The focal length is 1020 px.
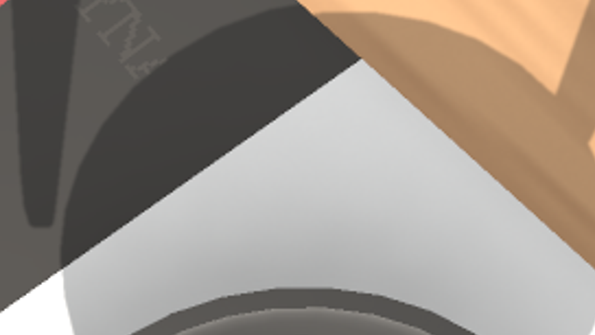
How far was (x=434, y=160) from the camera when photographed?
0.470 feet

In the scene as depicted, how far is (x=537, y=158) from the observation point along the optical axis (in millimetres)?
143

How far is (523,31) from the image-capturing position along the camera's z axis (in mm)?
136

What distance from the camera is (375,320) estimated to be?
5.48 inches

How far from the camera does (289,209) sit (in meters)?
0.145

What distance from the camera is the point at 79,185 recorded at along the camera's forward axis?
0.141 metres
